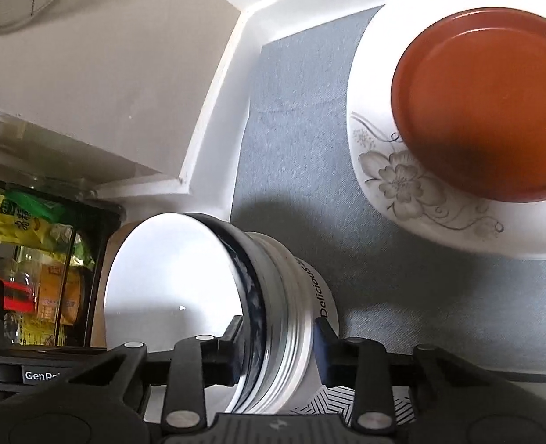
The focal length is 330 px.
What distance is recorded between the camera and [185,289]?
0.604 feet

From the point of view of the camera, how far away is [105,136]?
24.8cm

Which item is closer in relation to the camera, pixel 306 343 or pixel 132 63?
pixel 306 343

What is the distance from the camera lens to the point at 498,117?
0.159 m

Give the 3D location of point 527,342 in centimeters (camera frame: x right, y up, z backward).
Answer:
(13.7, -6.2, -12.7)

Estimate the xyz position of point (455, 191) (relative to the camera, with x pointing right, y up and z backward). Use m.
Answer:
(0.103, 0.019, -0.164)

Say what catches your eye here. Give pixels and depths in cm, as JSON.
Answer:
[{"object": "orange-brown plate", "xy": [504, 106], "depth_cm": 15.7}, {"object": "grey mat", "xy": [299, 127], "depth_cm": 28.2}, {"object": "white flower-patterned plate", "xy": [413, 189], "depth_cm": 17.5}]

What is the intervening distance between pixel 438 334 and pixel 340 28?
279 mm

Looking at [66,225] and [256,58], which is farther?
[66,225]

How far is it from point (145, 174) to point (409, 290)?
0.896ft

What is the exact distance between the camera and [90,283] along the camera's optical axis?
49.7 cm

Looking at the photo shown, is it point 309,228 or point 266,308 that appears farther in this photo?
point 309,228

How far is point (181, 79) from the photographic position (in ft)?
0.966

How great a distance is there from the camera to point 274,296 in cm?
13.5

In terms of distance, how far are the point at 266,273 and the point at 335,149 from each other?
148 millimetres

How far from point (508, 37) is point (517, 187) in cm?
11.7

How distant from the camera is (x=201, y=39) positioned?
0.303 m

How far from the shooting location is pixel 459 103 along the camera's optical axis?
0.178m
